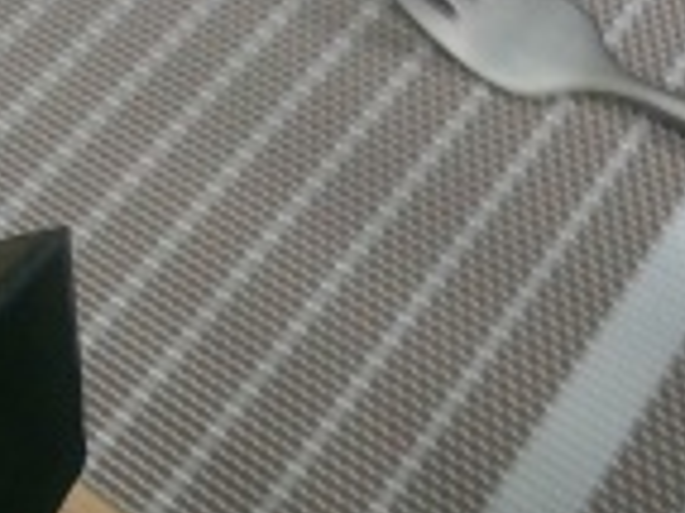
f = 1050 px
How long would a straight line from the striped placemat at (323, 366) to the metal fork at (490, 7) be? 0.070 m
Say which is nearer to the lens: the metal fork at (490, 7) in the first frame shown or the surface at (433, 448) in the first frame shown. the surface at (433, 448) in the first frame shown
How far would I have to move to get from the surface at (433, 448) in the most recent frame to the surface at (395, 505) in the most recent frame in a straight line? 0.010 m
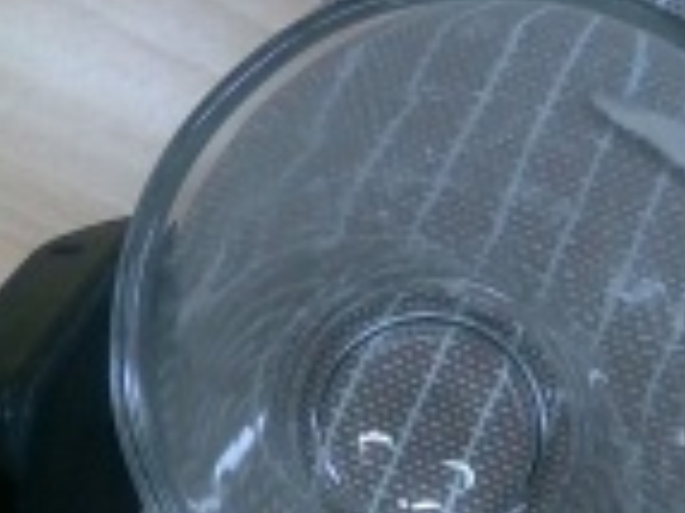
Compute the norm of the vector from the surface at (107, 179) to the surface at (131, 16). 0.034 m
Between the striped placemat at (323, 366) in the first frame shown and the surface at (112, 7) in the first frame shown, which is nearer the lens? the striped placemat at (323, 366) in the first frame shown
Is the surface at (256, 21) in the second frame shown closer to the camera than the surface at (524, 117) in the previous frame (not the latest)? no
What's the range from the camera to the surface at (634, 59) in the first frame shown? 0.175 m
